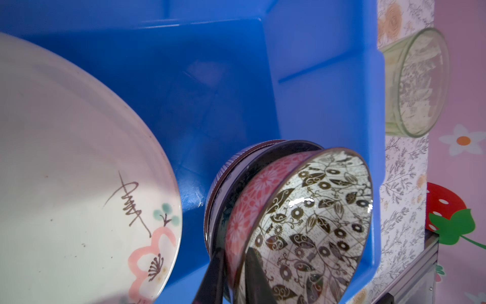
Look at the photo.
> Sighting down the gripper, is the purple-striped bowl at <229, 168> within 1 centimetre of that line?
nope
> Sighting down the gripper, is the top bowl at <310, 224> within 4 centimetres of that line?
nope
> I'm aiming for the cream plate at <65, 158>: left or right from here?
left
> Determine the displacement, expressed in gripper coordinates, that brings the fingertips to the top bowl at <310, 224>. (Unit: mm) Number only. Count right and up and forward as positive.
(67, -28, 49)
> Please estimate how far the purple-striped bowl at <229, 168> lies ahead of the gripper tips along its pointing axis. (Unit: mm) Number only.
39
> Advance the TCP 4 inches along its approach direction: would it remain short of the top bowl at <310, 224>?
nope
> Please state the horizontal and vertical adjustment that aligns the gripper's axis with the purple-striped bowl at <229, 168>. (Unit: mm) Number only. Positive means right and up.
(-4, 31)
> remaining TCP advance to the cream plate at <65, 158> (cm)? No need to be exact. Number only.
3
